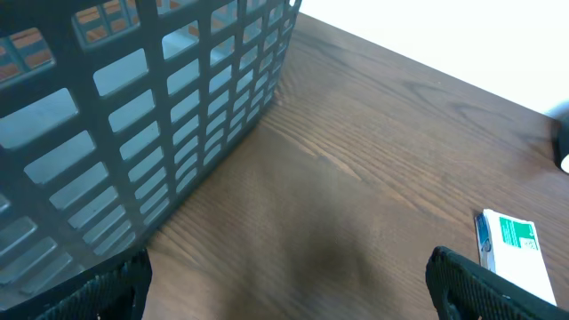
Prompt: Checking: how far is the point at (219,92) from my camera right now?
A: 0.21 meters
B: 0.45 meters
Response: A

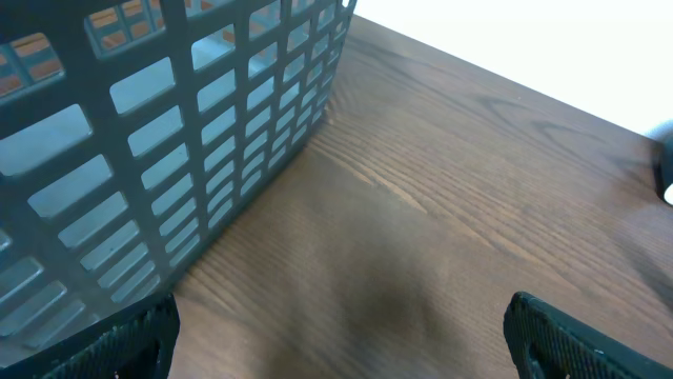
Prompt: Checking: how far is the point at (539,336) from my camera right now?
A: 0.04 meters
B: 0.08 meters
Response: B

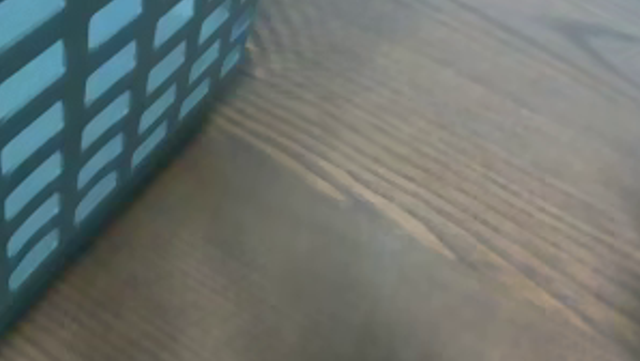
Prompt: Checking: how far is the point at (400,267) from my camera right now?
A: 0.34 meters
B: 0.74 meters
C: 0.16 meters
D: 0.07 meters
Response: A

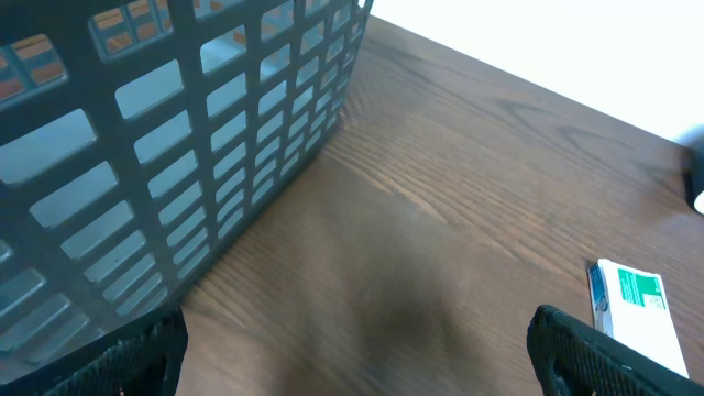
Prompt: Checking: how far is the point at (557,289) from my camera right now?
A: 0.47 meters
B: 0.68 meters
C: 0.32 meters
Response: C

